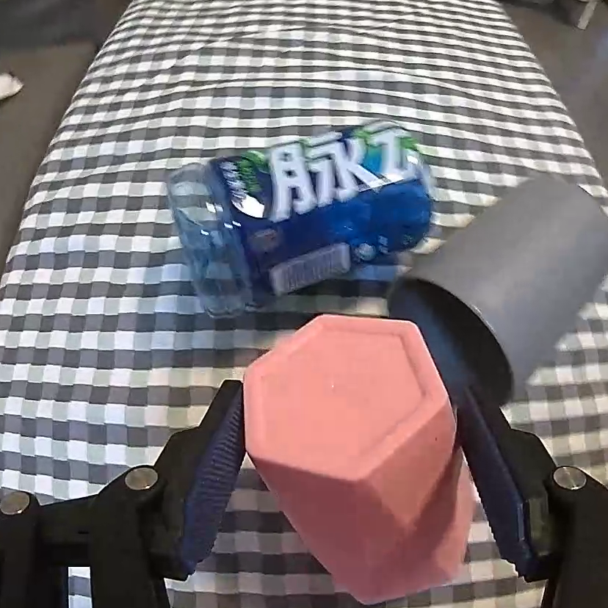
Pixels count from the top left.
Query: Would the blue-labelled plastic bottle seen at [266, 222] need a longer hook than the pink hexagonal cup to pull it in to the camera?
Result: yes
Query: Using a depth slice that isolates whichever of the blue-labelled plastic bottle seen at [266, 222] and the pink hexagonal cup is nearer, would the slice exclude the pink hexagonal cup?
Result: no
